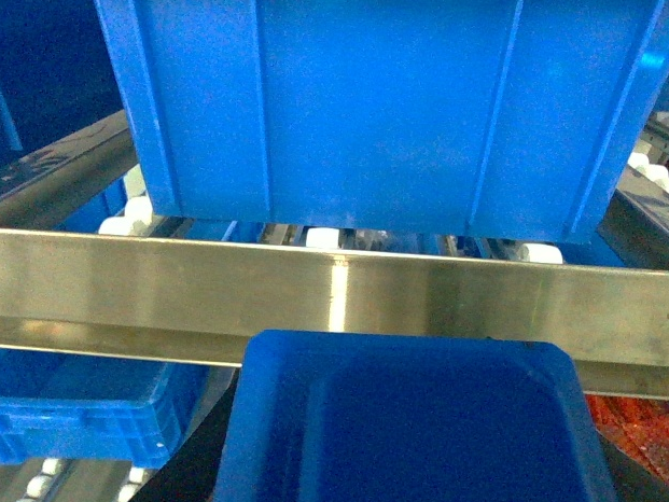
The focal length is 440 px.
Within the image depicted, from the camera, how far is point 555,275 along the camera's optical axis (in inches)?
9.10

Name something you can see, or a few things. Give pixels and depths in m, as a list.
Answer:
- big blue bin (388, 111): 0.267 m

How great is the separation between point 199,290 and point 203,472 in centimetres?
19.9

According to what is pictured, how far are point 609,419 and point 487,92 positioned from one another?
677mm

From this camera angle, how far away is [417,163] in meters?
0.283

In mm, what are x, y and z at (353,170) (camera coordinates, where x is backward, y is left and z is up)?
(-290, -13, 53)

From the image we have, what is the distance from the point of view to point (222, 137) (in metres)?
0.287

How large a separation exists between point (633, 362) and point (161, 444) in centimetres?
66.2

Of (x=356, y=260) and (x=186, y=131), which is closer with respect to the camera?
(x=356, y=260)

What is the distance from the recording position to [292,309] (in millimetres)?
253

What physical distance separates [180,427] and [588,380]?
0.676m

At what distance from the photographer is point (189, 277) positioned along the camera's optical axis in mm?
249

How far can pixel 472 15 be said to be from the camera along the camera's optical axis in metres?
0.234

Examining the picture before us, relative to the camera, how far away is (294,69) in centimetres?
26.0

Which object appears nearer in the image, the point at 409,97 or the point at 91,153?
the point at 409,97

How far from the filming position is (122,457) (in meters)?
0.669

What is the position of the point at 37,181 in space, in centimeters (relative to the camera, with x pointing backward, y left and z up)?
(-31.7, 21.3, 5.0)

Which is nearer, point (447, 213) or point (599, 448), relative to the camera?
point (599, 448)
